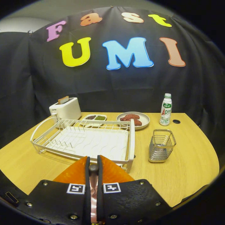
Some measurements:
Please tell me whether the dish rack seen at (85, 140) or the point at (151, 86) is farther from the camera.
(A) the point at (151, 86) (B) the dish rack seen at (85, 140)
(A)
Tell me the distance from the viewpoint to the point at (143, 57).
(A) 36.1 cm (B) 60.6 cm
(B)
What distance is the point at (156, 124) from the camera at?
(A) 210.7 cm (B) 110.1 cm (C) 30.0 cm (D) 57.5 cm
(D)
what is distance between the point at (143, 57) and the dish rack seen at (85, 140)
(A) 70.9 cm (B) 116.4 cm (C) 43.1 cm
(A)
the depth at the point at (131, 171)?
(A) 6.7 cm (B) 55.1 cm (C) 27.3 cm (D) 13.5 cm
(C)
